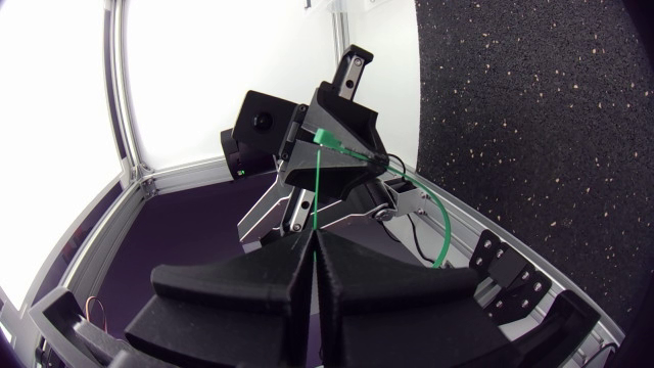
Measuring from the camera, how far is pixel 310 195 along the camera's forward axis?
180 mm

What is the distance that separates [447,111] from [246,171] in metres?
0.352

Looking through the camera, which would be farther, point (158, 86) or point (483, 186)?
point (158, 86)

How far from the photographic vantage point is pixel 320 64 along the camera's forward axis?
0.714 m

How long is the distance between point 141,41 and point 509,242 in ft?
3.393

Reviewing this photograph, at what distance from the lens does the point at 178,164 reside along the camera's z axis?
68.7 cm

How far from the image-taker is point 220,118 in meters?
0.683

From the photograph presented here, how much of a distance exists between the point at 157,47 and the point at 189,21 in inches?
5.09

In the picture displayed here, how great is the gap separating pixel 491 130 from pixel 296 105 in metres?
0.300

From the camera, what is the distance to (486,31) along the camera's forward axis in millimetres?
227

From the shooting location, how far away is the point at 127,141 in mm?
564

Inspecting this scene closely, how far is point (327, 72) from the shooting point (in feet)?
2.394

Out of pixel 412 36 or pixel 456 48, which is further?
pixel 412 36

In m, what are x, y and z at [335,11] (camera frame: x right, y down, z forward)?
(0.056, -0.490, 0.586)

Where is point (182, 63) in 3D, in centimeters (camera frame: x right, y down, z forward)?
(-42.1, -33.8, 57.9)

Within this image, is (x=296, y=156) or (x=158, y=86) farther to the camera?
(x=158, y=86)

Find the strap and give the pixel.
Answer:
(317, 182)

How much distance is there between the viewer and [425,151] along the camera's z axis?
44.9cm
